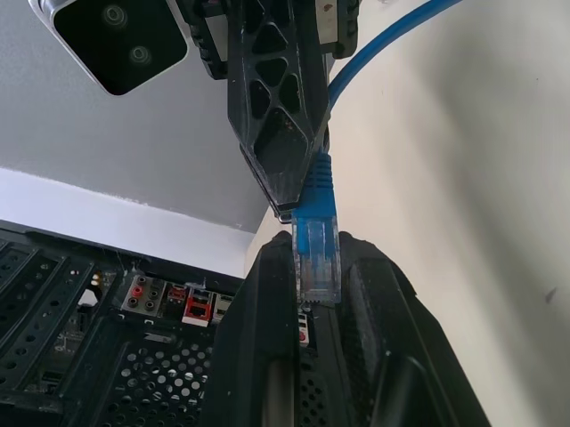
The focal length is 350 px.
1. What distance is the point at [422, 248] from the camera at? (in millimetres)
About 222 mm
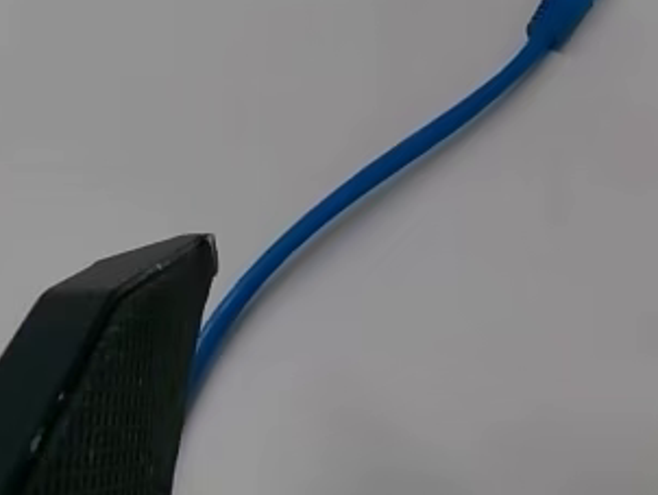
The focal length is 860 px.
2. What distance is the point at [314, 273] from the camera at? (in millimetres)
About 193 mm
